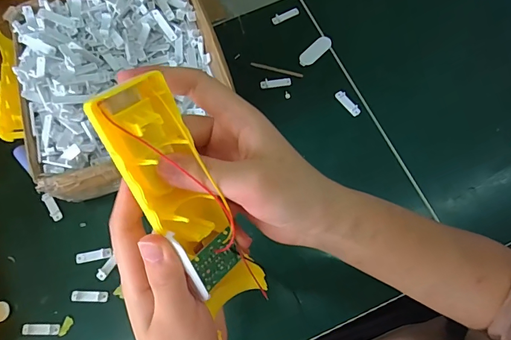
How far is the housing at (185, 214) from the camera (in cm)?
22.6
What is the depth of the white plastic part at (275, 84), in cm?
47.9
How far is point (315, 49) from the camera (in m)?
0.490
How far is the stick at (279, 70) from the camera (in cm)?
48.7
